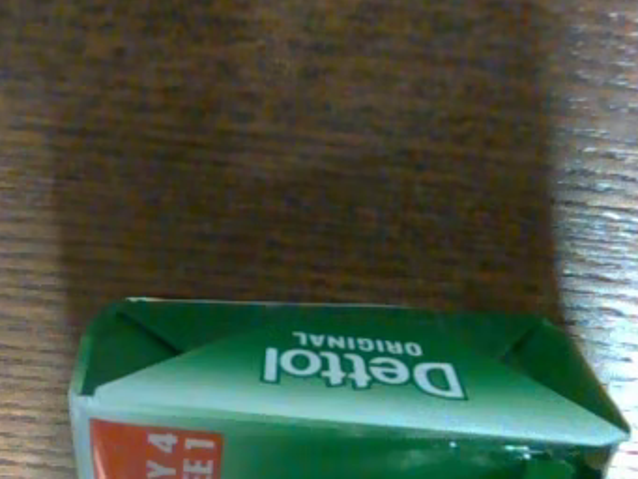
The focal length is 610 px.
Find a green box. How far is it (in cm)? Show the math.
Pixel: (343, 455)
Endpoints: (79, 469), (605, 469)
Span in the image = 605 − 79 = 526 px
Real span ≈ 5.2 cm
Depth = focal length × real span / span in the image = 610 × 5.2 / 526 = 6.0 cm
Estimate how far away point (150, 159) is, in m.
0.071
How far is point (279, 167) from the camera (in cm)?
7.2
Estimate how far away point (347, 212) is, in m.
0.074
